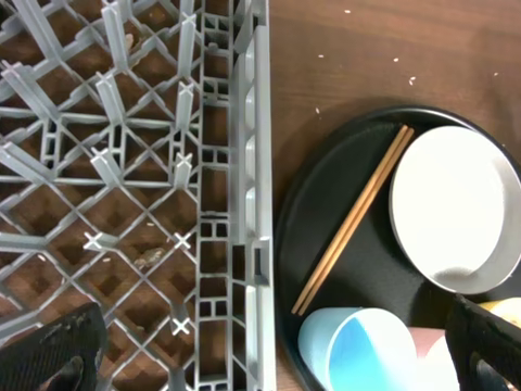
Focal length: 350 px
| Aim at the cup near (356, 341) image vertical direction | down |
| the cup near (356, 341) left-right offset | right: 2.6 inches |
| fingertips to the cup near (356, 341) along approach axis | 5.8 inches |
